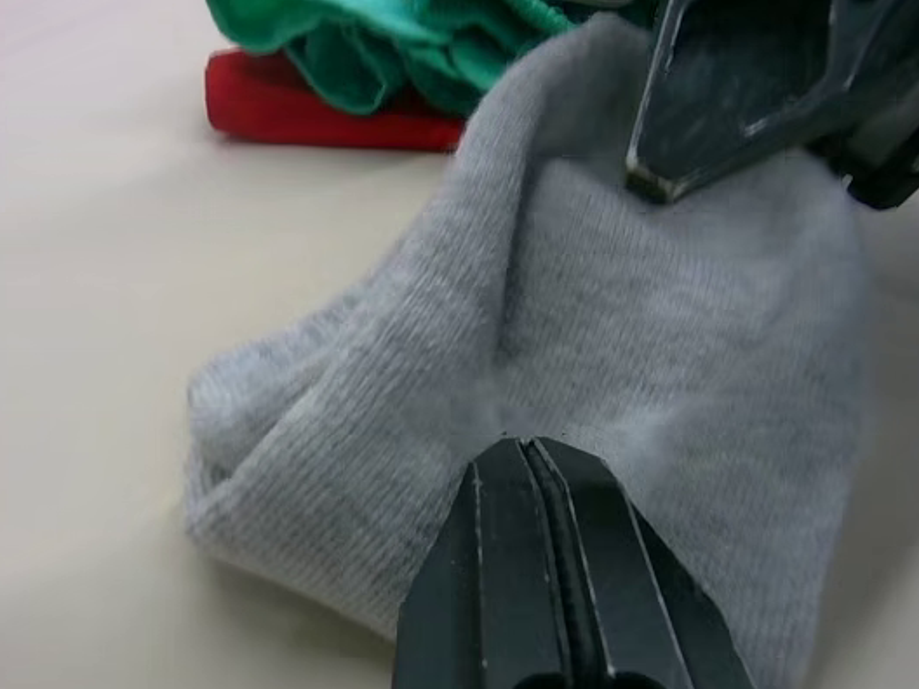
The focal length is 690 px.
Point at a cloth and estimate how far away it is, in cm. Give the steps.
Location: (681, 341)
Edge pixels: (339, 296), (863, 393)
Span in the image = √((863 − 339)² + (393 − 296)²) = 533 px
Real span ≈ 8.5 cm
Distance = focal length × real span / span in the image = 690 × 8.5 / 533 = 11.0 cm
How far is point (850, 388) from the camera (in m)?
0.106
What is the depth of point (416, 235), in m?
0.101
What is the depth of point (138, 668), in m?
0.091
